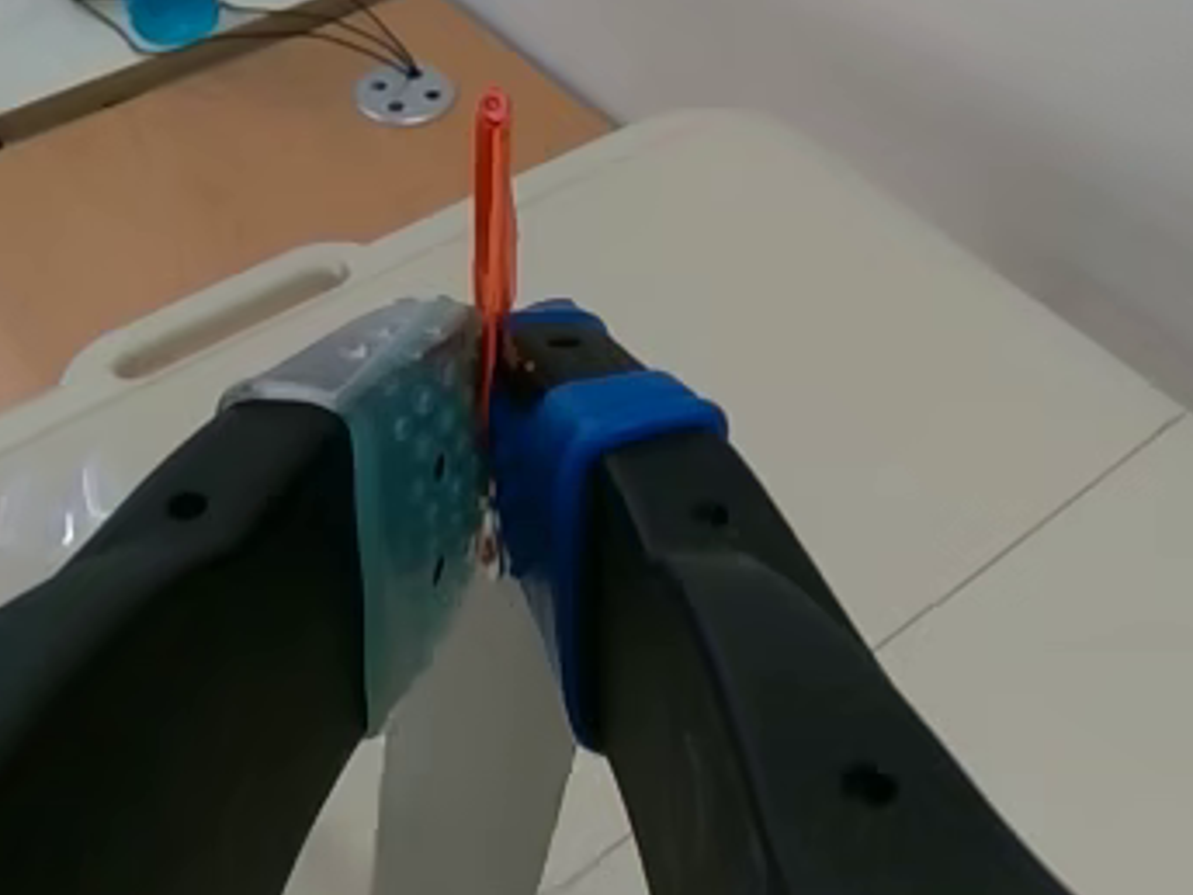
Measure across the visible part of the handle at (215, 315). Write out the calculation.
Physical size ~ 13.1 cm
Edges: (64, 385), (358, 251)
Size in the image = sqrt((358 - 64)**2 + (385 - 251)**2) = 323 px
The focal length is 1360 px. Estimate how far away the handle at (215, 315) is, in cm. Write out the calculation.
Depth = focal length * physical size / size in the image = 1360 * 13.1 / 323 = 55.2 cm
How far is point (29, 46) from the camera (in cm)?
103.0
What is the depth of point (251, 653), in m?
0.089
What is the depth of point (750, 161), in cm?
63.3
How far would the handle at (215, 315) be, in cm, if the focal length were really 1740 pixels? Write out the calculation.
Depth = focal length * physical size / size in the image = 1740 * 13.1 / 323 = 70.6 cm
